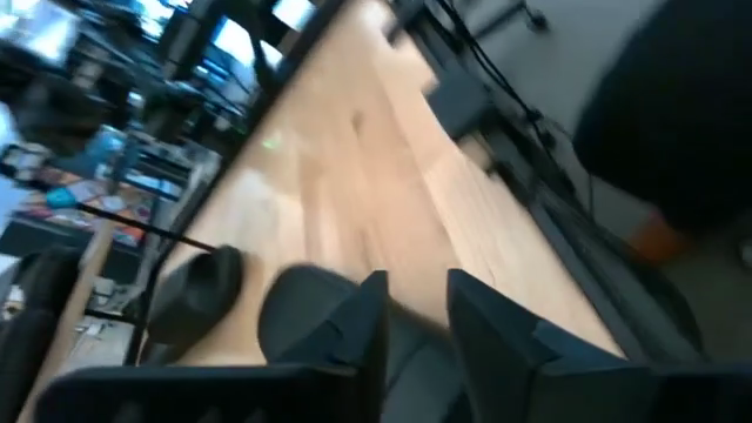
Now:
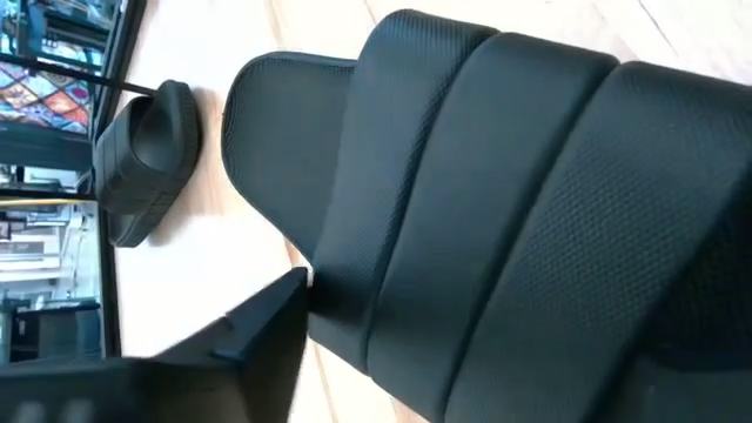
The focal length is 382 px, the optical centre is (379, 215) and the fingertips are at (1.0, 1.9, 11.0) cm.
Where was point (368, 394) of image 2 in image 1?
out of view
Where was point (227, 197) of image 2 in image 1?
[247, 346]
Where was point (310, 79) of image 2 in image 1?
[328, 294]
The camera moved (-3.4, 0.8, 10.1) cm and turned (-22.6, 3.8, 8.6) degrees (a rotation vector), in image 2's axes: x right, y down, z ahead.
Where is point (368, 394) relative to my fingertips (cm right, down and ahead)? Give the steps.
Same point in image 1: out of view, so can't triangulate
Estimated depth ~ 16.7 cm
Right of the camera = (x - centre x) * depth / focal length = (368 - 379) * 16.7 / 382 = -0.5 cm
Down from the camera = (y - centre y) * depth / focal length = (394 - 215) * 16.7 / 382 = 7.8 cm
From the fingertips = (right, down, depth) - fingertips = (-0.5, 7.8, 16.7) - (1.0, 1.9, 11.0) = (-1.5, 5.9, 5.7) cm
Between the fingers? no
